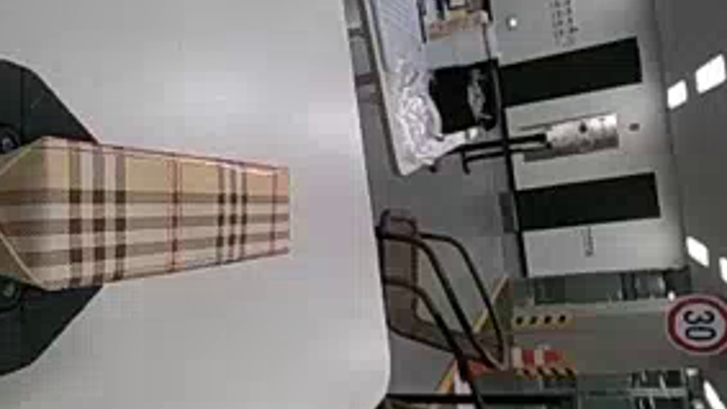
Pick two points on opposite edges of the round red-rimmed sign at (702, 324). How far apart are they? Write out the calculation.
Actual size ≈ 42.9 cm
Endpoints: (702, 297), (702, 353)
Apparent size = 353 - 297 = 56 px
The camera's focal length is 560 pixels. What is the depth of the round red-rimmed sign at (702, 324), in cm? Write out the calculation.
Distance = focal length × actual size / apparent size = 560 × 42.9 / 56 = 429.0 cm
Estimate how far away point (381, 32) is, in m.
1.097
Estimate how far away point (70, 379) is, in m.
0.252
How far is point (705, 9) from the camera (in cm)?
625.2
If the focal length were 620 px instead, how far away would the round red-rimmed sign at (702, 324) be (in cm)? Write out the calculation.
Distance = focal length × actual size / apparent size = 620 × 42.9 / 56 = 475.0 cm
